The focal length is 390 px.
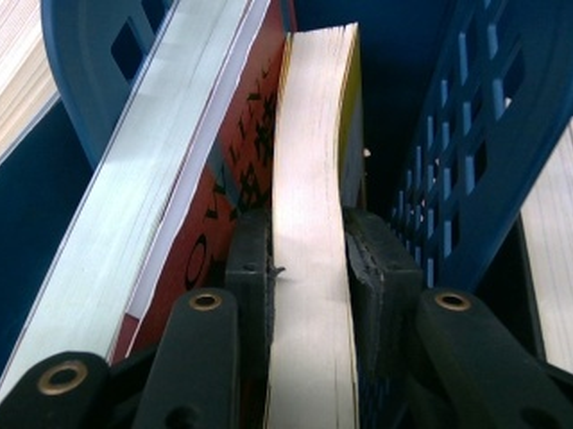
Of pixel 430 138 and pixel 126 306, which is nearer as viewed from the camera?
pixel 126 306

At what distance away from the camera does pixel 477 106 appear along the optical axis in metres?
0.097

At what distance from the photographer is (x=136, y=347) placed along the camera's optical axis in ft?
0.206

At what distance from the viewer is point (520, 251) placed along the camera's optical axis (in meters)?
0.098

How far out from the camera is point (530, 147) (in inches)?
2.52

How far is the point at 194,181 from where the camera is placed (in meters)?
0.079

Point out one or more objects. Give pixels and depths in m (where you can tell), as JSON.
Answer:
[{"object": "blue lattice divider", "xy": [475, 134], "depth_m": 0.094}, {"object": "red-covered book", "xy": [237, 143], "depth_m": 0.092}, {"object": "thin yellow-covered book", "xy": [314, 124]}]

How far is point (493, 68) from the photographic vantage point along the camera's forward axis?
87 mm

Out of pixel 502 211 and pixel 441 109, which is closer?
pixel 502 211

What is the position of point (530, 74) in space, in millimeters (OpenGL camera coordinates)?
(41, 24, -67)

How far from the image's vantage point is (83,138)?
78mm

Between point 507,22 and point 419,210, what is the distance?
7.4cm

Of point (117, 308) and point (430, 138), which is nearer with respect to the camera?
point (117, 308)

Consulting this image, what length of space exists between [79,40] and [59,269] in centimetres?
4.4

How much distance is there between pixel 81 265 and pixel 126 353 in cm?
2.1

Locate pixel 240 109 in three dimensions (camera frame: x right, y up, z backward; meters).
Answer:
(-0.011, 0.026, -0.096)

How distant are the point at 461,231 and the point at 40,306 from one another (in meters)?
0.092

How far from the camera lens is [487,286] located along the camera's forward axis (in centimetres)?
10.8
